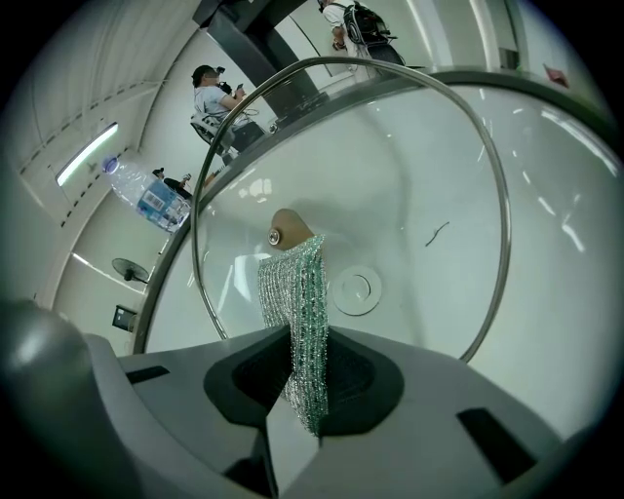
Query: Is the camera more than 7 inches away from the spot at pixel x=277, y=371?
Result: no
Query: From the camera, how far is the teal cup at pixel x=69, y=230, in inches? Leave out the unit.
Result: not in frame
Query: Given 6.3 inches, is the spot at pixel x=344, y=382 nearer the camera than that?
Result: yes
